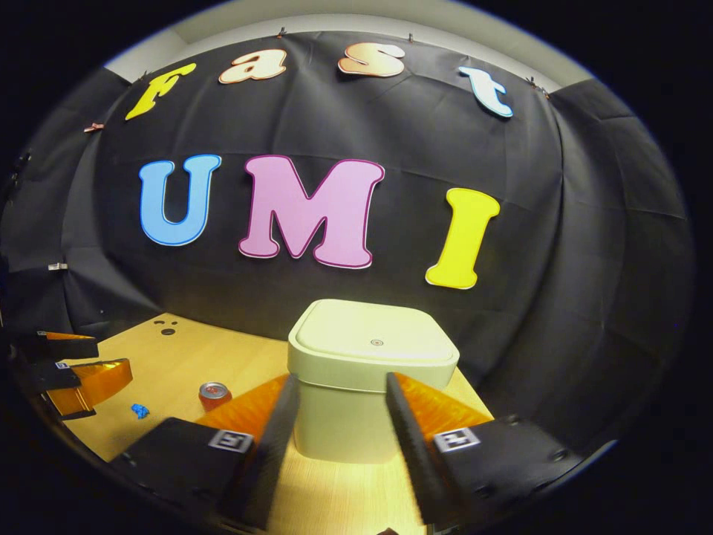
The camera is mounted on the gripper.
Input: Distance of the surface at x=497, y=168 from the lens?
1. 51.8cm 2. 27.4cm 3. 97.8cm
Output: 1
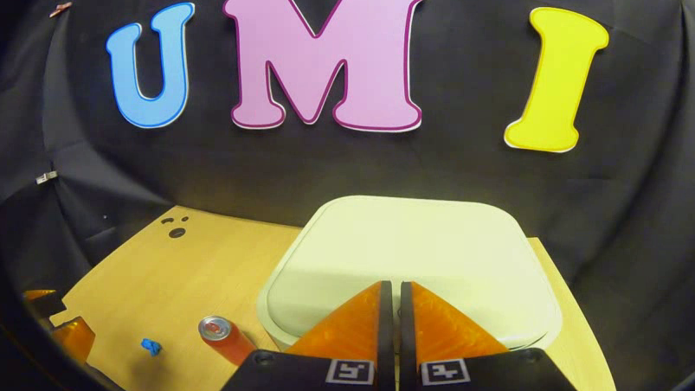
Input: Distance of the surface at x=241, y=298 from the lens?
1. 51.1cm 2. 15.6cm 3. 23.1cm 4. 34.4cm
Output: 1
